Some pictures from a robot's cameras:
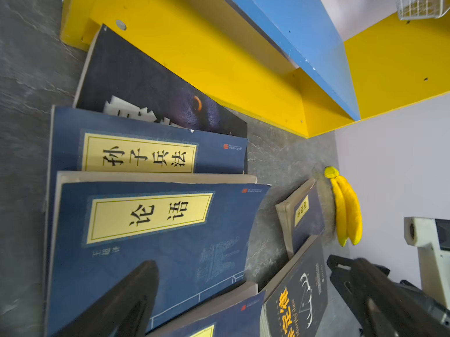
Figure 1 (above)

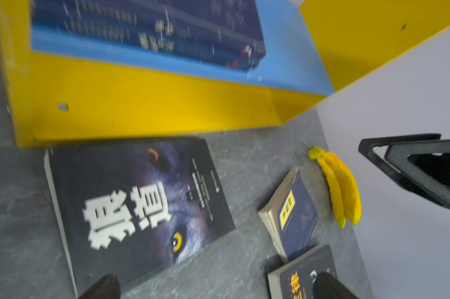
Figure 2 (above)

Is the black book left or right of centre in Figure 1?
right
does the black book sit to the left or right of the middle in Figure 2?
left
